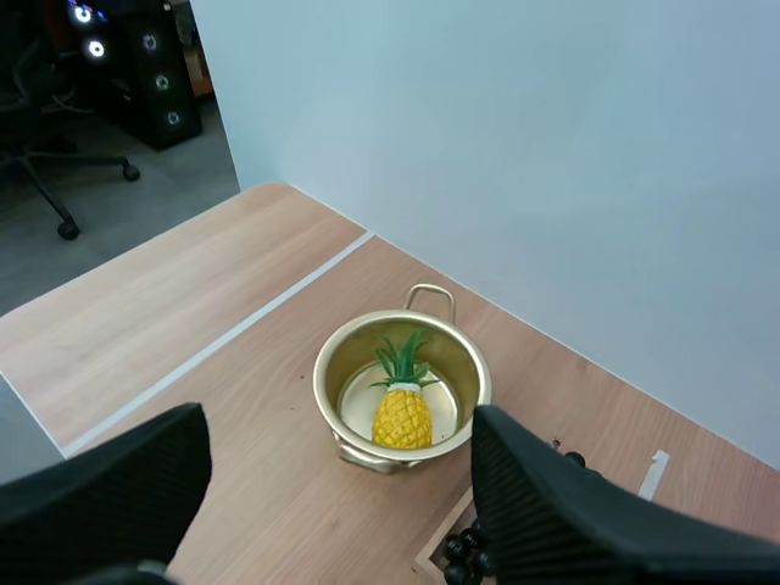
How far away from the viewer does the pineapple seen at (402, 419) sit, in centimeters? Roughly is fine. 43 centimeters.
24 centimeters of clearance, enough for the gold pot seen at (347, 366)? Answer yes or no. Yes.
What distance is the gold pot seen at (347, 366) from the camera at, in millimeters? 494 millimeters.
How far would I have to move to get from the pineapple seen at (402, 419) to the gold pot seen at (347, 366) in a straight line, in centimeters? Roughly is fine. 10 centimeters.
